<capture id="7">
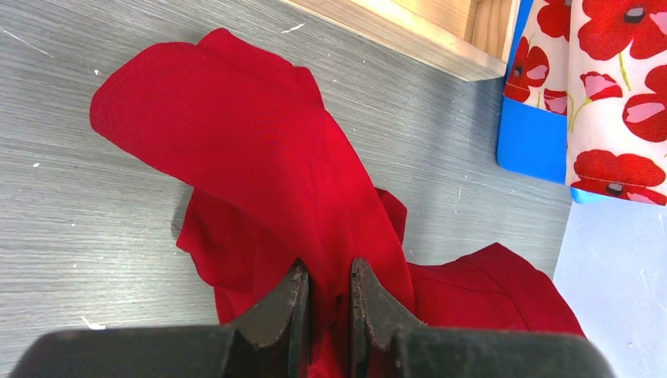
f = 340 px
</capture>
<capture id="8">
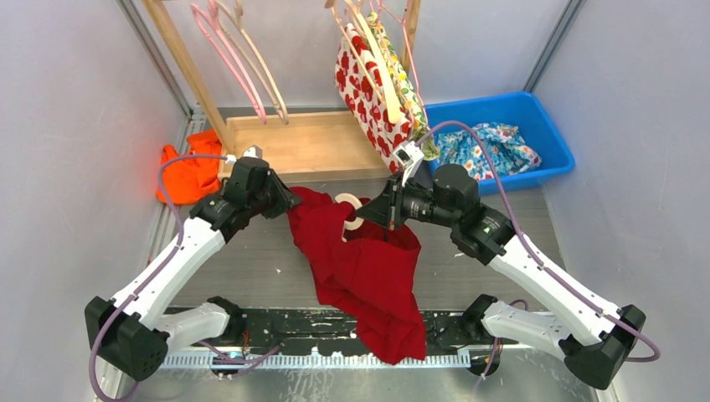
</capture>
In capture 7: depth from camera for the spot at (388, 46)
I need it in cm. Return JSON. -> {"estimate_cm": 32.7}
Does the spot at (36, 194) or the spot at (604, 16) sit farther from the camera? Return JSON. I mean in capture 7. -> {"estimate": "spot at (604, 16)"}
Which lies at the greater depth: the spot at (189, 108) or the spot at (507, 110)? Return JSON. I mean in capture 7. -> {"estimate": "spot at (507, 110)"}
